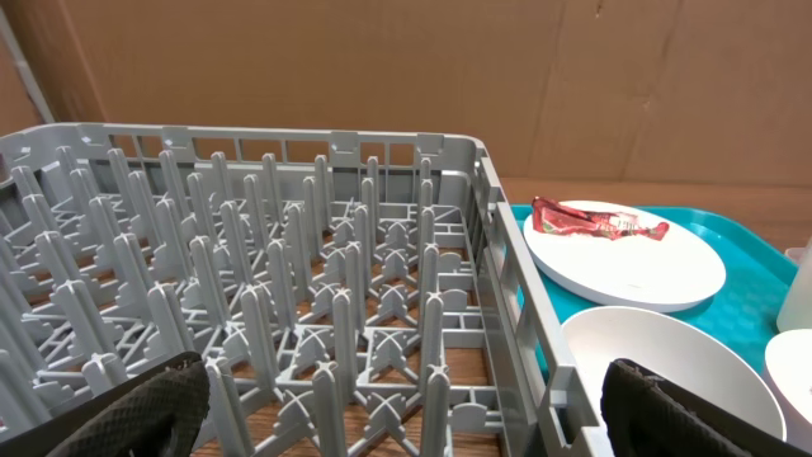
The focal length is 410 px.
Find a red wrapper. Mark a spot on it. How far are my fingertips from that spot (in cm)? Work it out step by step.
Where the fingertips would meet: pixel (403, 375), depth ≈ 9.5 cm
Red wrapper: pixel (560, 220), depth ≈ 44.8 cm
Ahead = object depth - fingertip depth = 44.8 - 9.5 = 35.3 cm
Right of the fingertips ≈ 16.7 cm
Down from the fingertips ≈ -4.4 cm
Distance = √(ahead² + right² + down²) = √(35.3² + 16.7² + (-4.4)²) = 39.3 cm
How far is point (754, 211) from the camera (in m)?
0.54
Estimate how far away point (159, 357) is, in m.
0.28
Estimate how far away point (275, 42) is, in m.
0.53
